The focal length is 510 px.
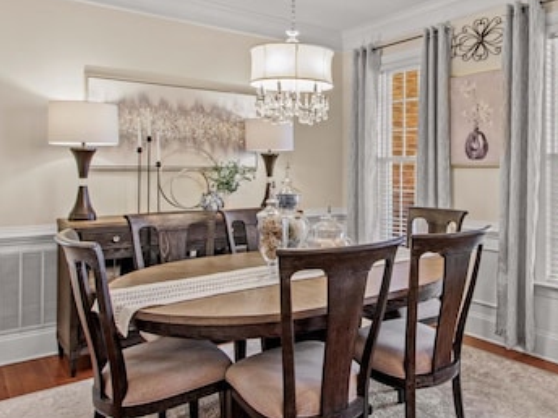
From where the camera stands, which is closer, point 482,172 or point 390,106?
point 482,172

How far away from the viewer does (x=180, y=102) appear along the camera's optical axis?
14.1ft

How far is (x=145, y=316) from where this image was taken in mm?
2091

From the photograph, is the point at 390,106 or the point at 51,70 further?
the point at 390,106

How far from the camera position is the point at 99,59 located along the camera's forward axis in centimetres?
404

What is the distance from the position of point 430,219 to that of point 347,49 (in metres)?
2.49

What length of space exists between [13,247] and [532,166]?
3494mm

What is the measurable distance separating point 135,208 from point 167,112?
2.57 feet

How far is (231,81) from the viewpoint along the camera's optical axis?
4548 mm

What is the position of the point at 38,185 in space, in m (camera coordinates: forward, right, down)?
(3.91, -1.61, -0.18)

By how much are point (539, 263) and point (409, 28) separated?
7.53ft

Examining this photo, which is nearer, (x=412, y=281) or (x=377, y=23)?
(x=412, y=281)

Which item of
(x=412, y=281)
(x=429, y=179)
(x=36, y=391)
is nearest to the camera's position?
(x=412, y=281)

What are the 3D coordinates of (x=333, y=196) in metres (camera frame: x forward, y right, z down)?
(5.19, 0.57, -0.13)

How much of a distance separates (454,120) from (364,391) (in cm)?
250

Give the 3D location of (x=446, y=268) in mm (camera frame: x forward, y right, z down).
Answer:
(2117, 713, 251)

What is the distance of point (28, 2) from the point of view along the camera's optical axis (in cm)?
378

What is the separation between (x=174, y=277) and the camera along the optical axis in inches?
104

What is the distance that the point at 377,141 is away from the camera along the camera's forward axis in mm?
4717

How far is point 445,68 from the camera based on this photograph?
12.6 feet

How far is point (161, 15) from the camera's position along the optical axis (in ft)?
13.9

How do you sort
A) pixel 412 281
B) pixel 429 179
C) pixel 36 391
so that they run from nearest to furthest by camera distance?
1. pixel 412 281
2. pixel 36 391
3. pixel 429 179

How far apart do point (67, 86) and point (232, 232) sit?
162 cm
